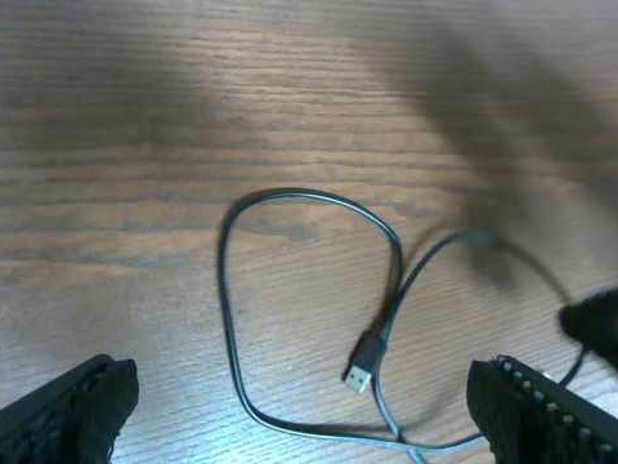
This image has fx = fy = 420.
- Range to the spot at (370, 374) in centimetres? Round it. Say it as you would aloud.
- Twenty-six centimetres
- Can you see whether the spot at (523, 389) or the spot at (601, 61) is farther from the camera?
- The spot at (601, 61)
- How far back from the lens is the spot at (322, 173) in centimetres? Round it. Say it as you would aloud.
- Twenty-seven centimetres
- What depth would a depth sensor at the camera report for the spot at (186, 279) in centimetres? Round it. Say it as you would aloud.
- Twenty-three centimetres
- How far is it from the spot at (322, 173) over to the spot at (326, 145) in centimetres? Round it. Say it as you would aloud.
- Two centimetres
